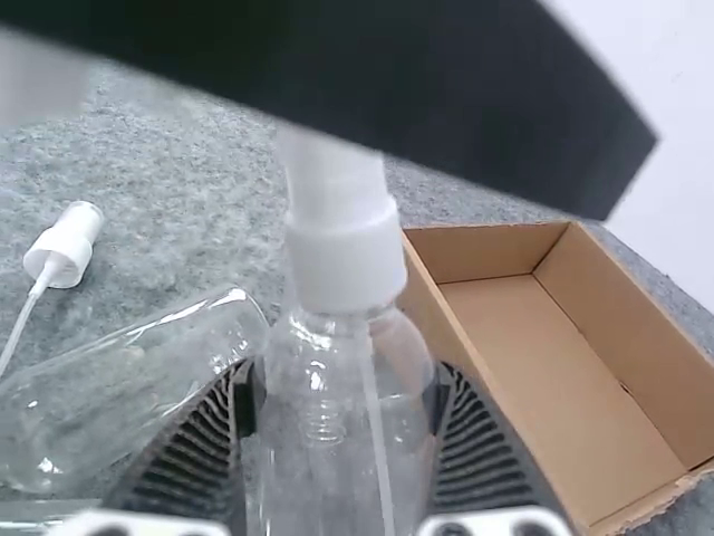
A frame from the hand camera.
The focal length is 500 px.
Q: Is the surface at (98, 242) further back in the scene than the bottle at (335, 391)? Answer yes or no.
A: yes
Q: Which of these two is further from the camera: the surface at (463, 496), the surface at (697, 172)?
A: the surface at (697, 172)
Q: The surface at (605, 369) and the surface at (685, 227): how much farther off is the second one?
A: 129 mm
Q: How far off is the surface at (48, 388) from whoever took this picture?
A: 185 mm
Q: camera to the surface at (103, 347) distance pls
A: 203 mm
